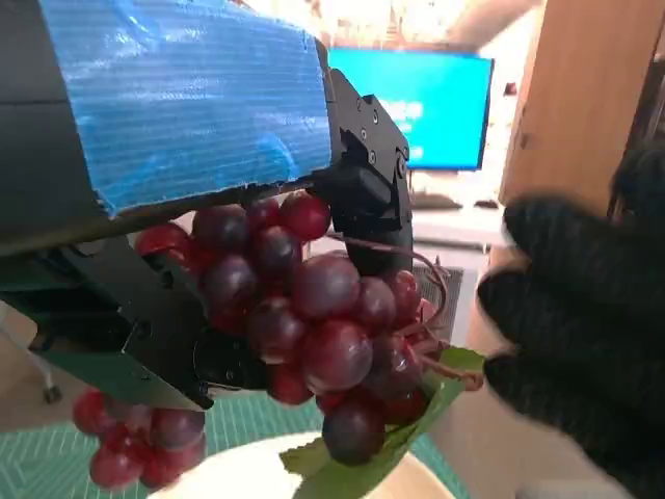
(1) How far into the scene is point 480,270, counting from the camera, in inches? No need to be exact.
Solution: 48 inches from the camera.
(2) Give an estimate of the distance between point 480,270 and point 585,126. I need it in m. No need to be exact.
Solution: About 2.13 metres.
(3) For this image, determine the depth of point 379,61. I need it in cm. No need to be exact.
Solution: Somewhere near 118 centimetres.
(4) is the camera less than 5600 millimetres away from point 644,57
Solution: yes
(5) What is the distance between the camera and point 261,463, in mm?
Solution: The depth is 328 millimetres.
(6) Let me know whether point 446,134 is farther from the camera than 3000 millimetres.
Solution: no
